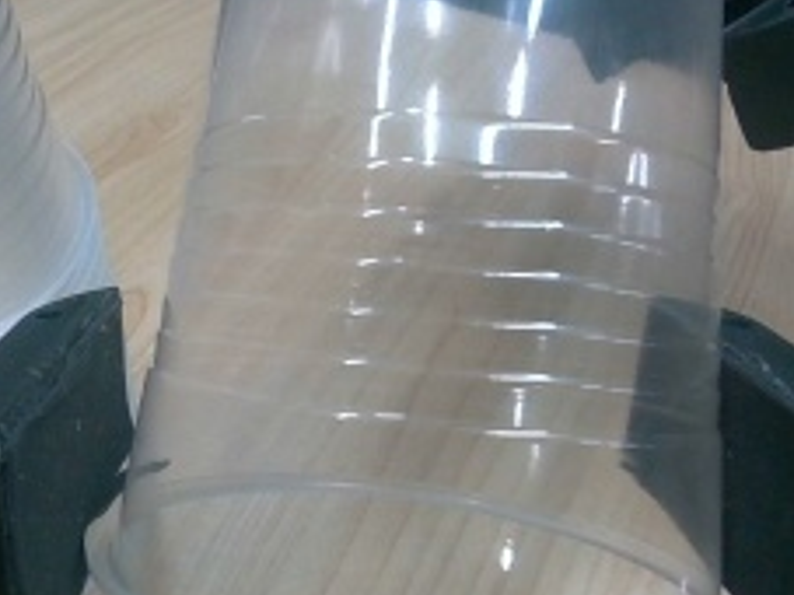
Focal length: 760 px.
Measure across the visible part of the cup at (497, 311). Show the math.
True size: about 5.7 cm
Endpoints: (166, 311), (715, 311)
Size in pixels = 715 - 166 = 549 px
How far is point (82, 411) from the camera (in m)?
0.09
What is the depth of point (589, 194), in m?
0.07
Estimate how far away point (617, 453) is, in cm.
6.9
